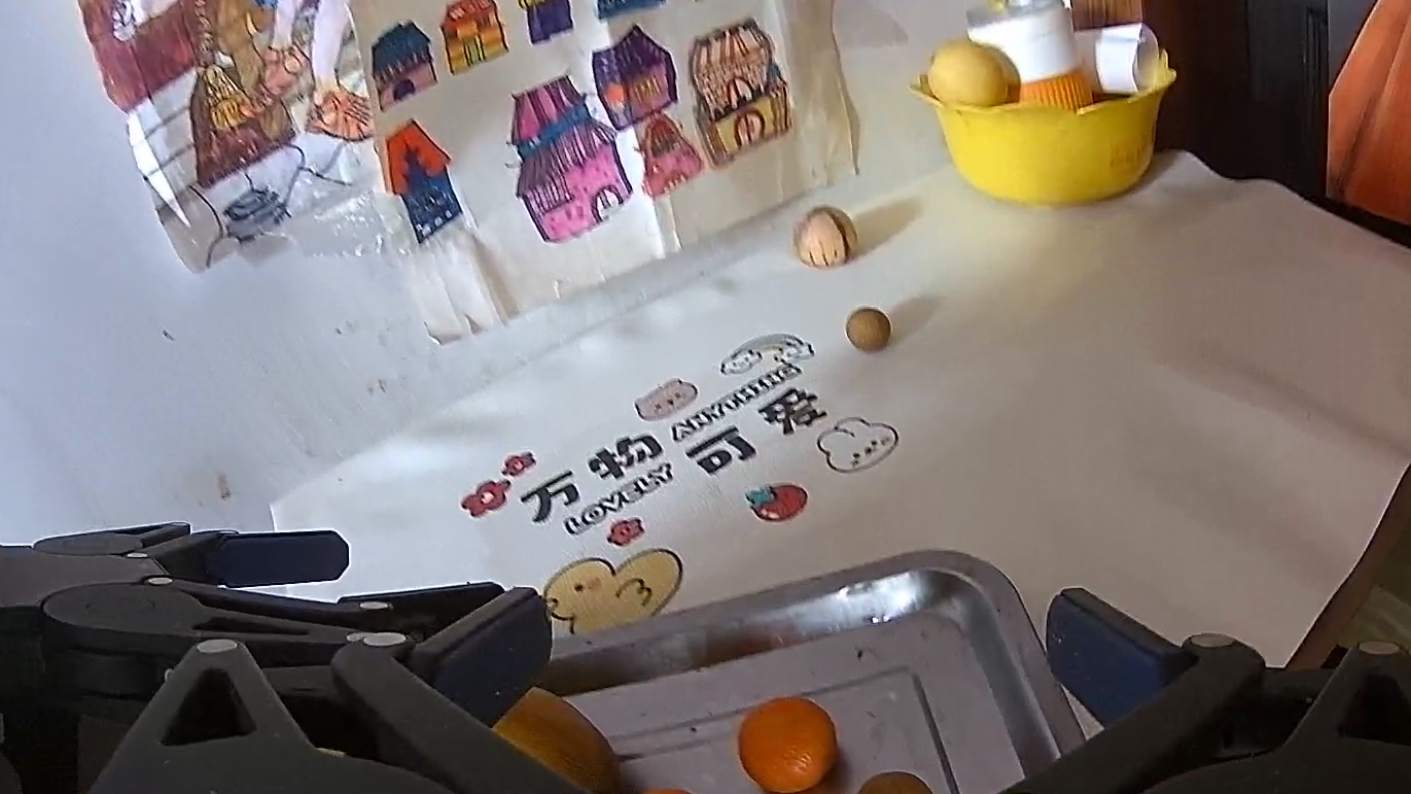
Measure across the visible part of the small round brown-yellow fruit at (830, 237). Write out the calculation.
True size ~ 4.6 cm
Endpoints: (795, 237), (857, 237)
Apparent size = 857 - 795 = 62 px
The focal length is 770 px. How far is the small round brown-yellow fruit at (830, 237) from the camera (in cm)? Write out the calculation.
Distance = focal length * true size / apparent size = 770 * 4.6 / 62 = 57.1 cm
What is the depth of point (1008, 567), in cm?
31.4
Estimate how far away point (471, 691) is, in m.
0.09
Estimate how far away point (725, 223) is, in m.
0.58
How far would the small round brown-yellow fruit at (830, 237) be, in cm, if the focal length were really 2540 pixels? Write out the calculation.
Distance = focal length * true size / apparent size = 2540 * 4.6 / 62 = 188.5 cm
